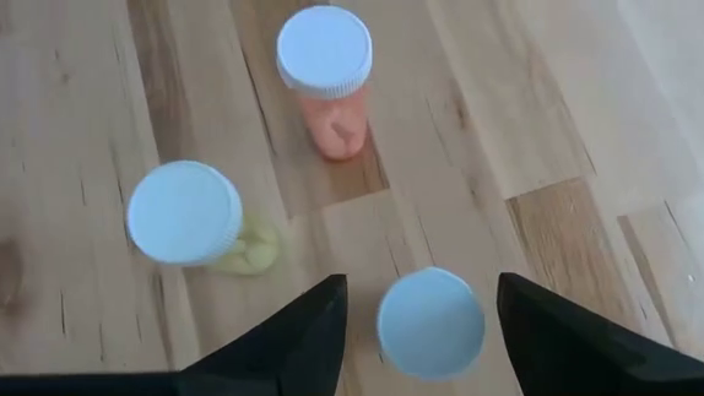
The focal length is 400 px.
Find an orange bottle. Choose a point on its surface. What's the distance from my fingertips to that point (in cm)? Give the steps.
Where the fingertips would meet: at (431, 288), depth ≈ 10.9 cm
Orange bottle: at (324, 43), depth ≈ 10.7 cm
Ahead = object depth − fingertip depth = 10.7 − 10.9 = -0.2 cm
Right of the fingertips ≈ -2.9 cm
Down from the fingertips ≈ -6.7 cm
Total distance = √(ahead² + right² + down²) = √((-0.2)² + (-2.9)² + (-6.7)²) = 7.3 cm
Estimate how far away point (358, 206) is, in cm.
16.0
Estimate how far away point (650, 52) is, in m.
0.182
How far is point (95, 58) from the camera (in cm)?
16.8
